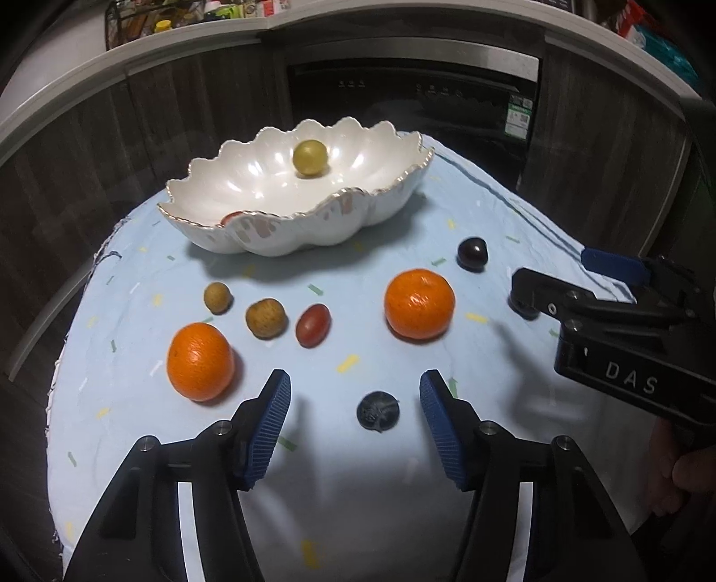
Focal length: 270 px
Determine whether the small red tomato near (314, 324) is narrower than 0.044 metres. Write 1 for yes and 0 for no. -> 1
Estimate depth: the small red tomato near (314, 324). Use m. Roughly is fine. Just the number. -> 0.17
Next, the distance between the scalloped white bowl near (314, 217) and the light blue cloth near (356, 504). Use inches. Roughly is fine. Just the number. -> 7
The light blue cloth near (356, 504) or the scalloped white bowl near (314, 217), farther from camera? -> scalloped white bowl
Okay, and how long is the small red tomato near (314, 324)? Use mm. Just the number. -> 30
